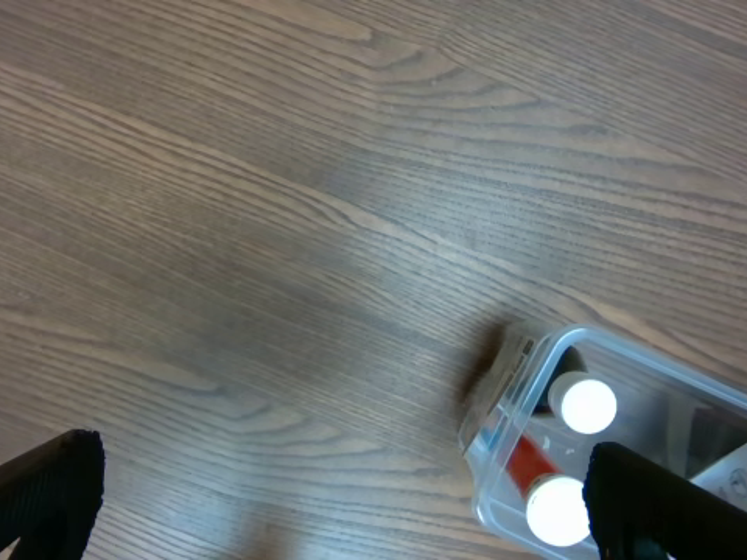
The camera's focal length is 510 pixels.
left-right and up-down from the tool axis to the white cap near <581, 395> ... right: 12.5 centimetres, down: 9.8 centimetres
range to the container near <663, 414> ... 36.5 centimetres
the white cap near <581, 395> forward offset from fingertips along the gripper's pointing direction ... 14.1 centimetres
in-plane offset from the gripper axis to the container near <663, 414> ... right: 23.3 centimetres, down: 17.5 centimetres
